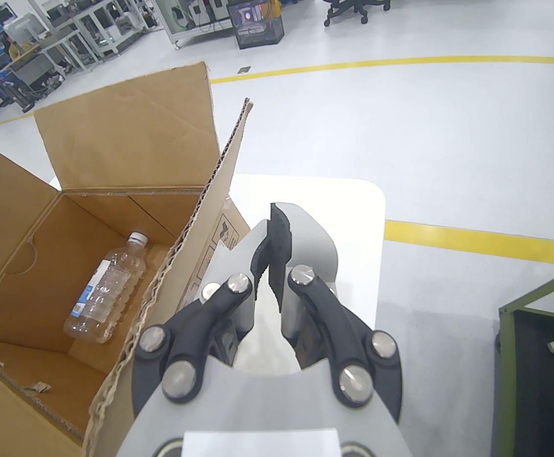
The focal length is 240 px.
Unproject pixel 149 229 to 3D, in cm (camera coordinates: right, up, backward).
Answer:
(-22.3, -0.4, -39.5)

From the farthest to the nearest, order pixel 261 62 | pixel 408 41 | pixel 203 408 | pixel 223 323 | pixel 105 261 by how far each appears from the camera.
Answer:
1. pixel 261 62
2. pixel 408 41
3. pixel 105 261
4. pixel 223 323
5. pixel 203 408

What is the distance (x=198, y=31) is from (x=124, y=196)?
358.6cm

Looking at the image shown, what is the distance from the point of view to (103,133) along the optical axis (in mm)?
275

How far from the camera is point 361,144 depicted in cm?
129.0

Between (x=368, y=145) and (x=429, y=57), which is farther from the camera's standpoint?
(x=429, y=57)

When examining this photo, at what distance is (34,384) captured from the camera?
0.21 m

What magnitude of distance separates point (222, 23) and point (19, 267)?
3.45 meters

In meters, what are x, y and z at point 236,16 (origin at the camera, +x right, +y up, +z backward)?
(-0.419, 2.137, -2.208)

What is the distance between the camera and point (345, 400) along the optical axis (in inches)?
2.22

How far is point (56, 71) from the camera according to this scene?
3.73 metres

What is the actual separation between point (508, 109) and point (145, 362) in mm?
1859

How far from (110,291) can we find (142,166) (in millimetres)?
223

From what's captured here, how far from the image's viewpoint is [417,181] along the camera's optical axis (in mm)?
1086

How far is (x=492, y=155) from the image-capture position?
3.501 feet

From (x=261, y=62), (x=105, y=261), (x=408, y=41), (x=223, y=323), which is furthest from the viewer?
(x=261, y=62)

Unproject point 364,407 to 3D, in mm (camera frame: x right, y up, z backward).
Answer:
(21, -44, -56)

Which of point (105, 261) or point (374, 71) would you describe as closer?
point (105, 261)

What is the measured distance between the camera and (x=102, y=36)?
3.47 meters

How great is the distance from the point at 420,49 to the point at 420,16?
0.71 meters

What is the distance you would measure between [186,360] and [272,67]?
2467mm

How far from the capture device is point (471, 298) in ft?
2.61

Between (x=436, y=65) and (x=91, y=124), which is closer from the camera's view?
(x=91, y=124)
